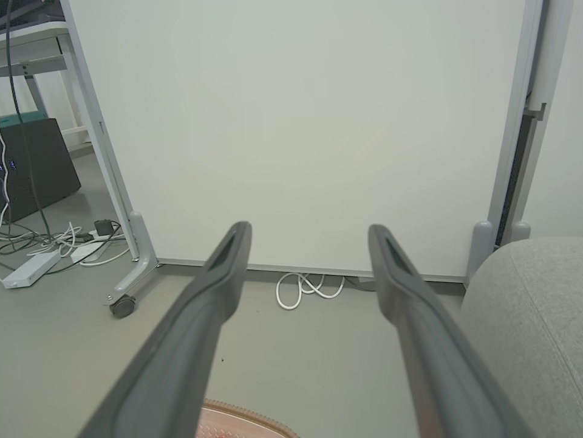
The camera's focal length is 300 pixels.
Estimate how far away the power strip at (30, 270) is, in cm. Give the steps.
Actual span ≈ 21.2 cm
Edges: (9, 288), (58, 249)
Span in pixels = √((58 - 9)² + (288 - 249)²) = 63 px
Depth = focal length · actual span / span in pixels = 300 · 21.2 / 63 = 101.0 cm
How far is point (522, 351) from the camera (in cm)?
30.3
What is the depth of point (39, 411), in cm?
59.7
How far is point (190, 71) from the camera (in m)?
0.676
